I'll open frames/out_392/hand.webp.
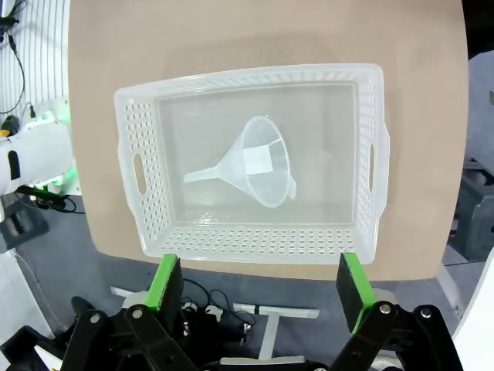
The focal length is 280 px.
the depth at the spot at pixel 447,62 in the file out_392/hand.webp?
0.264 meters.
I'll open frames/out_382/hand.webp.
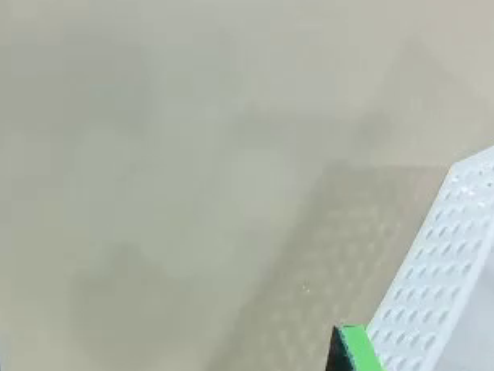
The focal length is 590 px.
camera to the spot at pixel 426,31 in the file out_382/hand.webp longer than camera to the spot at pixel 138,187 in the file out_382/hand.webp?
Yep.
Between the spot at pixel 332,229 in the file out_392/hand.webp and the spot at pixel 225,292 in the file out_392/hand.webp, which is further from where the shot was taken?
The spot at pixel 225,292 in the file out_392/hand.webp.
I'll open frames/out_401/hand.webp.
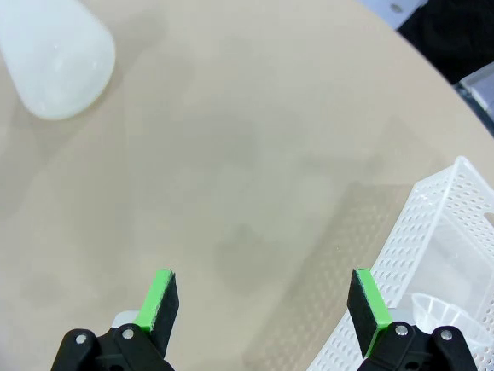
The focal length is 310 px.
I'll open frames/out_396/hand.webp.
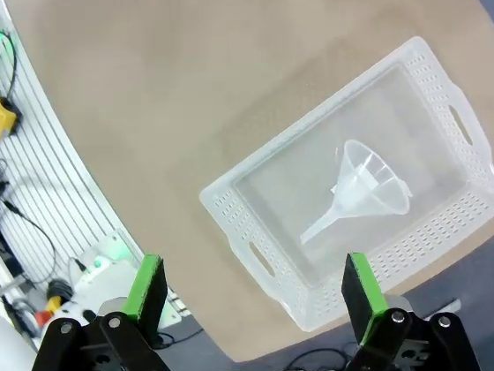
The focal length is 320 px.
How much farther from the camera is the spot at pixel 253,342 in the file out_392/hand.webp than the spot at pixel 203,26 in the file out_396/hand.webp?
1.150 meters.
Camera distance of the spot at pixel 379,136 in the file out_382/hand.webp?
0.307 meters.
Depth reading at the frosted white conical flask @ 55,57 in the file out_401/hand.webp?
0.195 meters.
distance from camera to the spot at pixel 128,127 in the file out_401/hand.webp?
0.260 meters.
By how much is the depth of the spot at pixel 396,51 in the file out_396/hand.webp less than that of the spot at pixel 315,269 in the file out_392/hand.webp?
0.115 meters.
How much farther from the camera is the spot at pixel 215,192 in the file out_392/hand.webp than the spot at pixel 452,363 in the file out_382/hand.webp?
0.072 meters.
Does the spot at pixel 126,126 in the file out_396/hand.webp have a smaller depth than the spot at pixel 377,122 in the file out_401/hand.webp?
Nope.
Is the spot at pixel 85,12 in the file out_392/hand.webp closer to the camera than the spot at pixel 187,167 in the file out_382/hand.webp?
Nope.
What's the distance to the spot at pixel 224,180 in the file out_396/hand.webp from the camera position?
0.338 meters.
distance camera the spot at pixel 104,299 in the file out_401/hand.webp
0.233 meters.
